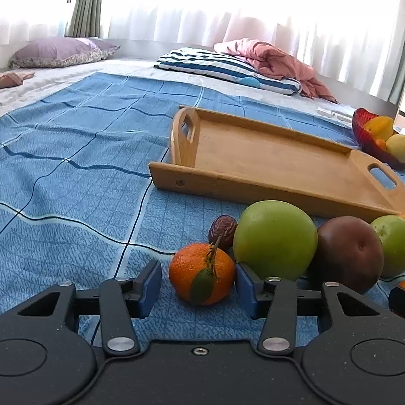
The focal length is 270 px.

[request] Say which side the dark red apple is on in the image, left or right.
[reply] right
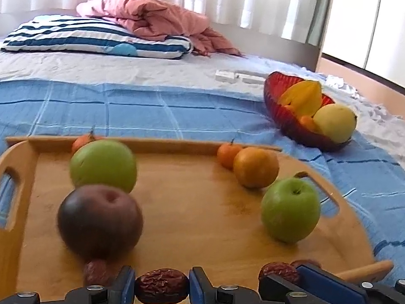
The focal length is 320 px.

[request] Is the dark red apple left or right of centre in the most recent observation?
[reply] left
